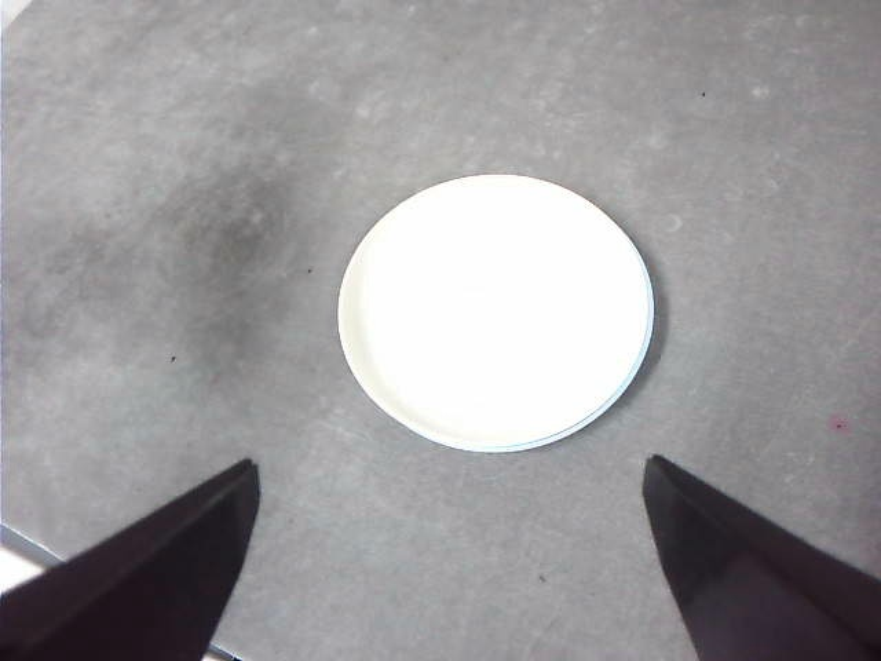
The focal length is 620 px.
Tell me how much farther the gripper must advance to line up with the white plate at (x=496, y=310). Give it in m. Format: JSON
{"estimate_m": 0.31}
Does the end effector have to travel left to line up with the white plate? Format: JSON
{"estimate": false}
